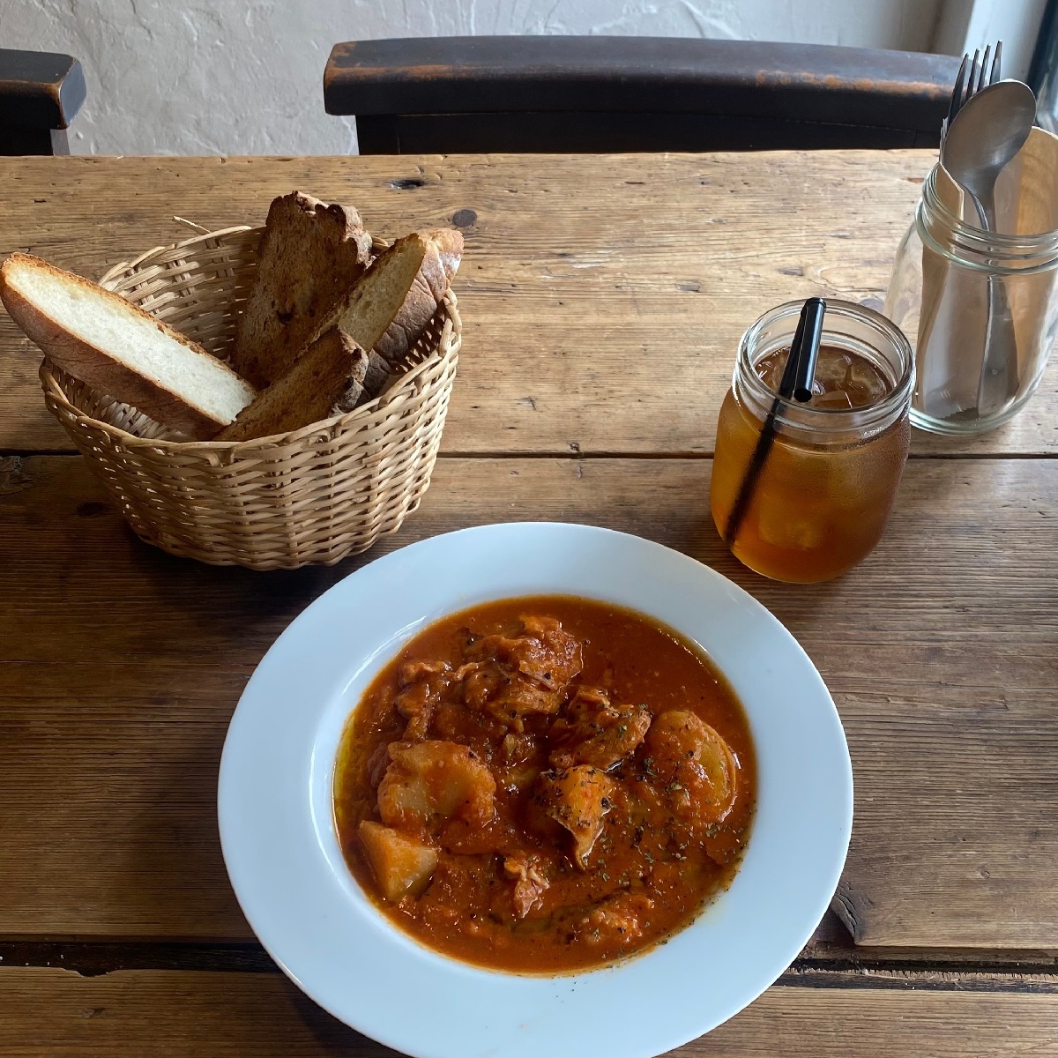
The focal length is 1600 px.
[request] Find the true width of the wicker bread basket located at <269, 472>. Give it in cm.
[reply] 17.4 centimeters
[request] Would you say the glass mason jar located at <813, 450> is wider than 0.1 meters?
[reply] no
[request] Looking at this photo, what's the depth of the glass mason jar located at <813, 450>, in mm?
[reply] I'd say 664 millimeters.
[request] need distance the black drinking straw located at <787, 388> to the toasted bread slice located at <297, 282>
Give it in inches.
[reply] ~10.3 inches
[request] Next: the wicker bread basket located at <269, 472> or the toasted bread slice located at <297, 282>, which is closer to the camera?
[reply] The wicker bread basket, it seems.
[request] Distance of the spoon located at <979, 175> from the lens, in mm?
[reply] Close to 721 millimeters.
